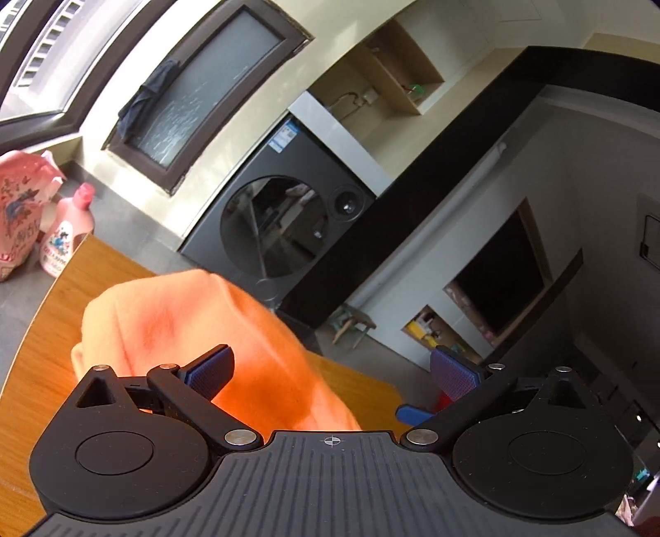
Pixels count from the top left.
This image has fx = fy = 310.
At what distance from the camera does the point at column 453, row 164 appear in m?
1.63 meters
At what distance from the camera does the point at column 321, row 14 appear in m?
1.06 meters
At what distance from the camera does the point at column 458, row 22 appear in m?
1.51 meters
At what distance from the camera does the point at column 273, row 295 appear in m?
1.70 meters
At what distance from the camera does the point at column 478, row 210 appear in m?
2.48 meters
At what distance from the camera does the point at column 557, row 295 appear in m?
3.89 meters
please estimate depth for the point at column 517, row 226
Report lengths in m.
2.83 meters
